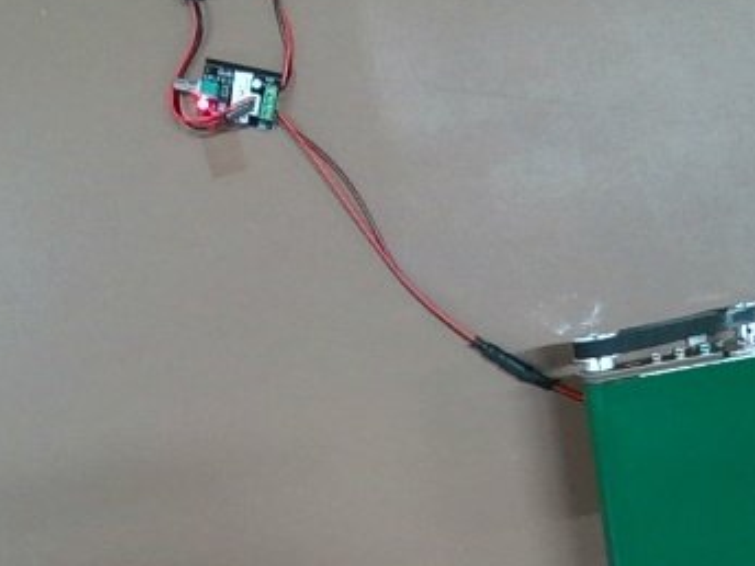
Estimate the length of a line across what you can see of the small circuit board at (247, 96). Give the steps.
True span ≈ 4.8 cm
Edge pixels: (201, 87), (276, 102)
Apparent span = sqrt((276 - 201)^2 + (102 - 87)^2) = 76 px
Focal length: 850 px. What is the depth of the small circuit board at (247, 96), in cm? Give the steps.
Distance from the camera = focal length * true span / apparent span = 850 * 4.8 / 76 = 53.7 cm
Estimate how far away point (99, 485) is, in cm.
57.4
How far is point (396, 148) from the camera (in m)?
0.540
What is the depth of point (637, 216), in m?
0.544
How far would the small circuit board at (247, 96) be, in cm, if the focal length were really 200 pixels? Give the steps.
Distance from the camera = focal length * true span / apparent span = 200 * 4.8 / 76 = 12.6 cm
